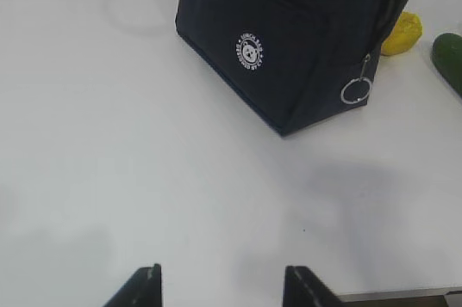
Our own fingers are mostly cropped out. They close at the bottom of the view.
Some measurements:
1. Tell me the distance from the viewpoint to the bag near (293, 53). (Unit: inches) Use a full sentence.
Measured from the camera, the bag is 14.1 inches away.
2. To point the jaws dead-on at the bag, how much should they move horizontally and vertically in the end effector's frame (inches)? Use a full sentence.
The in-plane displacement between the gripper axis and the bag amounts to 2.4 inches to the right and 1.9 inches up.
